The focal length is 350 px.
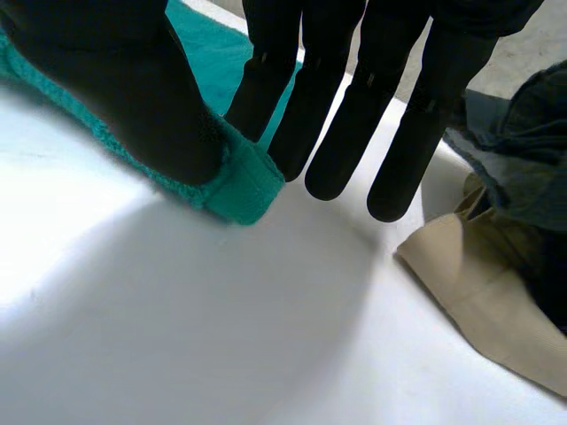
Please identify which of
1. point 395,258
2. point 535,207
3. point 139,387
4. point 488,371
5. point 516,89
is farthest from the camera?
point 516,89

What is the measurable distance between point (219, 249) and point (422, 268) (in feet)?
0.285

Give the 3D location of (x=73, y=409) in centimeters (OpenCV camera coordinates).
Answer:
(-4.3, 4.2, 7.3)

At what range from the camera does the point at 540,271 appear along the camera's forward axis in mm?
143

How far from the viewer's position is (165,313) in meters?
0.096

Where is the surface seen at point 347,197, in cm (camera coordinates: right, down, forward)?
(3.5, -0.6, 18.4)

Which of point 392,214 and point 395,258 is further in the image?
point 395,258

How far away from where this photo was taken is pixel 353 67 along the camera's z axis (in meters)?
0.520

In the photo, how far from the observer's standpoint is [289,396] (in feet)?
0.305

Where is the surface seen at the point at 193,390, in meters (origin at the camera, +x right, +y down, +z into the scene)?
(-0.021, 0.044, 0.084)

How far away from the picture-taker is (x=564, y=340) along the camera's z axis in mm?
123

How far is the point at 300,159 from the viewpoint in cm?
13.4

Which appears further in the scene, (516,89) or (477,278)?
(516,89)

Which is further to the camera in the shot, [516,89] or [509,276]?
[516,89]

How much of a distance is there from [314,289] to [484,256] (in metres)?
0.074

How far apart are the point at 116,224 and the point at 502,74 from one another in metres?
0.533

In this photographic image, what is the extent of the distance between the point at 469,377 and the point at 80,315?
127mm

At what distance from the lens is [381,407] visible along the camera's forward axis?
101 millimetres

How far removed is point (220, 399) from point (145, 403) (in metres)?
0.017

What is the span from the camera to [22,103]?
0.446 ft

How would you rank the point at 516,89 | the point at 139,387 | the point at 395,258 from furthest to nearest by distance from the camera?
the point at 516,89 → the point at 395,258 → the point at 139,387

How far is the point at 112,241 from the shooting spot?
4.18 inches
